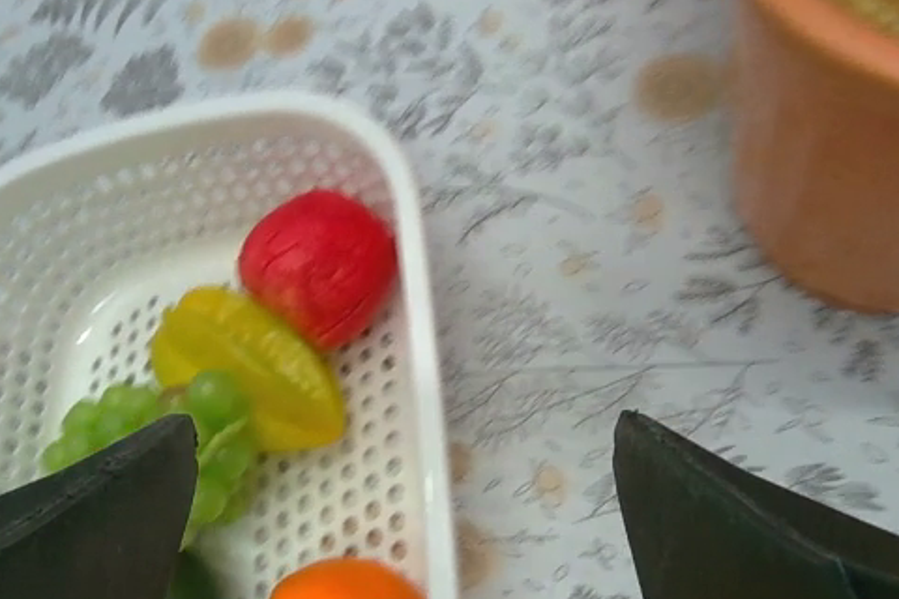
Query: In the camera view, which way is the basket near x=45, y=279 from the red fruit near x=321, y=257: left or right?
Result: left
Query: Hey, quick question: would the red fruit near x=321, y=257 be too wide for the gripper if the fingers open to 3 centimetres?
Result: yes
